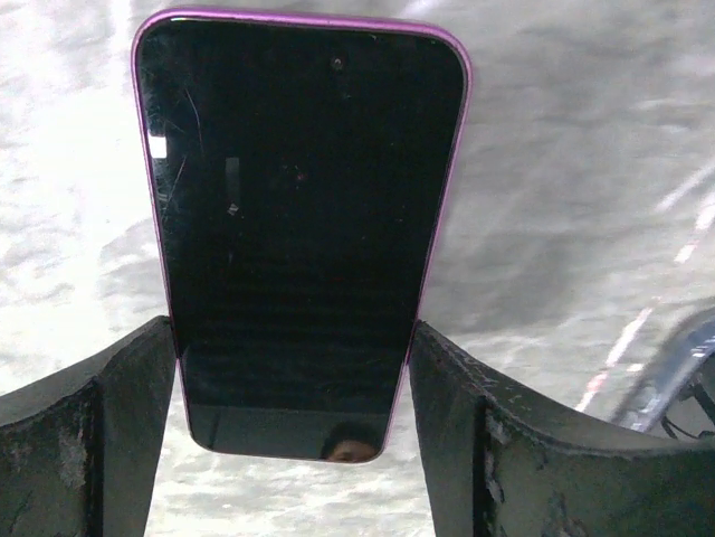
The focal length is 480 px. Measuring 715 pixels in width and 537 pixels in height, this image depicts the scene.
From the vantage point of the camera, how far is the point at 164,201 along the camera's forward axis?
118 millimetres

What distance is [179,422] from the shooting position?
17.9cm

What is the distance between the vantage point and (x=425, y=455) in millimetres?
129

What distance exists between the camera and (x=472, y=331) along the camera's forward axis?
0.155m

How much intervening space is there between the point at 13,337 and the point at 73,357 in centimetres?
2.0

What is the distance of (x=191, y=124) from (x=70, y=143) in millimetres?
35

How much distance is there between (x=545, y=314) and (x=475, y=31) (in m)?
0.085

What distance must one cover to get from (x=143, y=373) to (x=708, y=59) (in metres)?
0.145

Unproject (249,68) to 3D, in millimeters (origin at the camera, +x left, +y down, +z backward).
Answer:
(23, -43, -103)

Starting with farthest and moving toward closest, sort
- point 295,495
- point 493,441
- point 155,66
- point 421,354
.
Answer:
point 295,495 → point 421,354 → point 155,66 → point 493,441

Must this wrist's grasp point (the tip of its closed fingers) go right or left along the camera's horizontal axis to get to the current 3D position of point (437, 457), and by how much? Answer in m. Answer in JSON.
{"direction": "right", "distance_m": 0.038}

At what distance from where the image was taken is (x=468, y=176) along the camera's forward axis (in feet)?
0.409

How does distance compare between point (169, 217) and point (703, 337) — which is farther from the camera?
point (703, 337)

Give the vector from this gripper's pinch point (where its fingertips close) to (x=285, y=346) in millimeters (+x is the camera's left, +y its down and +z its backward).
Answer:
(2, 5, 5)

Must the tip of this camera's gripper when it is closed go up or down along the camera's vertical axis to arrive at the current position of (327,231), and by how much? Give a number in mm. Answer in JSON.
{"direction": "up", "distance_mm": 28}

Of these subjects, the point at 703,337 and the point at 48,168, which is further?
the point at 703,337

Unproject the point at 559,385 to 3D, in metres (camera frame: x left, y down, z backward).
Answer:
(-0.068, 0.040, -0.169)

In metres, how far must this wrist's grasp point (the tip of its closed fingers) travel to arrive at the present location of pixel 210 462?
0.087

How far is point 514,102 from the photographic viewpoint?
0.114m

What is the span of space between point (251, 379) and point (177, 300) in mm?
36

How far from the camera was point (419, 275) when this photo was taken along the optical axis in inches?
5.20

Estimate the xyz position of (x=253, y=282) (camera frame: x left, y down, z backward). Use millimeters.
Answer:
(29, 4, -131)

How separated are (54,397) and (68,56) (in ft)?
0.251

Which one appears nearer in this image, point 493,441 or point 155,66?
point 493,441

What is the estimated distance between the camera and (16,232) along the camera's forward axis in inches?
5.10

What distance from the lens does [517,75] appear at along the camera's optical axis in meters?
0.111

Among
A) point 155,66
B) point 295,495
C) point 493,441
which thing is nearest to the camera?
point 493,441
